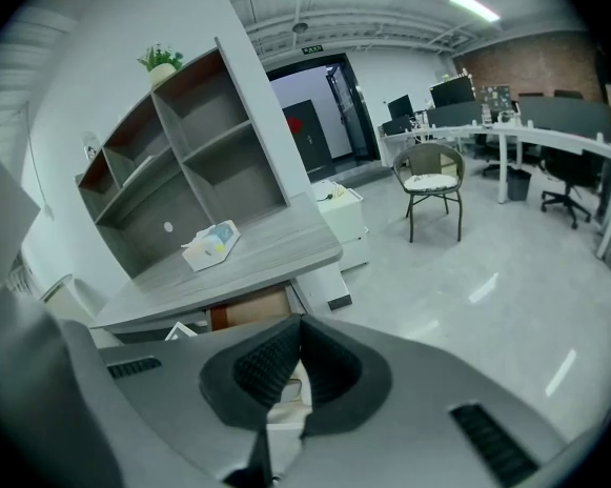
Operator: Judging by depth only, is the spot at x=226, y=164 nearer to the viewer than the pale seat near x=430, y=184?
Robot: yes
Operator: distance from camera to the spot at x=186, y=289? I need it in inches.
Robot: 9.8 inches
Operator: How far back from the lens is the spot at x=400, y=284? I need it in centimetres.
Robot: 88.4 centimetres
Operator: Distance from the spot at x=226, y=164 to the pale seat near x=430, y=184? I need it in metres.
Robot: 1.227 metres
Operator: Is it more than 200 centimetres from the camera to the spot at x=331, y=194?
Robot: no
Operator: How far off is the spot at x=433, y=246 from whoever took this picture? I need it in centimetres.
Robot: 98.6 centimetres
